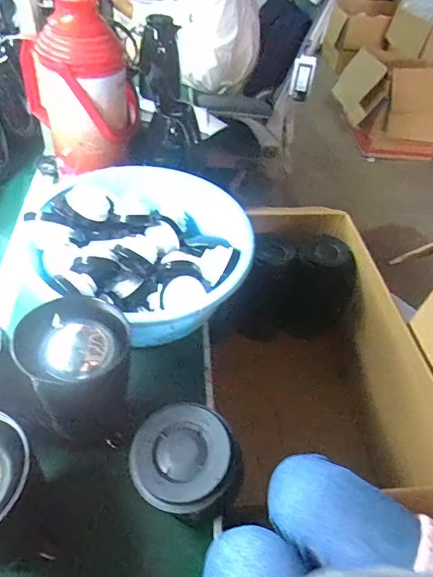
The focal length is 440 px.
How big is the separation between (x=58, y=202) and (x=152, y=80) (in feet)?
2.438

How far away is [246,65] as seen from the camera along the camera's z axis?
1.388 metres

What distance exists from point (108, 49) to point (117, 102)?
0.089 meters

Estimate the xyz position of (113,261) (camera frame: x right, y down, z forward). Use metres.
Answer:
(-0.160, -0.042, 0.680)

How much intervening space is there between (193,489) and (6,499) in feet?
0.614

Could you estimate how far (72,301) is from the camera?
53.7 cm

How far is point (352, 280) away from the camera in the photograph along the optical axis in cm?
115.3

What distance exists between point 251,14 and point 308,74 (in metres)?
0.322

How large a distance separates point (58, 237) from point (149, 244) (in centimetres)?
14.5

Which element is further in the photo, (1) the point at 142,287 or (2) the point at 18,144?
(2) the point at 18,144

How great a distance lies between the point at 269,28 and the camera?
1784 mm

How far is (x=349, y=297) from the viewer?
1.185 metres

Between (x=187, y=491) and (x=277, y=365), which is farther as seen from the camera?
(x=277, y=365)

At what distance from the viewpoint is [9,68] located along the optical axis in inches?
38.86

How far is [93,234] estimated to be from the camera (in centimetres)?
70.3

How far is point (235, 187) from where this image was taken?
1.841m

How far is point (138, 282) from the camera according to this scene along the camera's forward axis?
72.6 centimetres

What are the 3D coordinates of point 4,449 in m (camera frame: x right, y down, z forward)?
(-0.212, 0.161, 0.435)

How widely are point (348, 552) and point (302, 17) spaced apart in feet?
5.652

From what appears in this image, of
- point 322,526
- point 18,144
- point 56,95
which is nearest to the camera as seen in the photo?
point 322,526

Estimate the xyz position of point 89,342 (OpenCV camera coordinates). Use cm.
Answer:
(-15.3, 6.5, 52.5)

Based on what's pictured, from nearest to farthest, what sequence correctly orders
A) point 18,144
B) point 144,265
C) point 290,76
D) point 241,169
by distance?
point 144,265
point 18,144
point 290,76
point 241,169

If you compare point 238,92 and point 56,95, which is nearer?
point 56,95
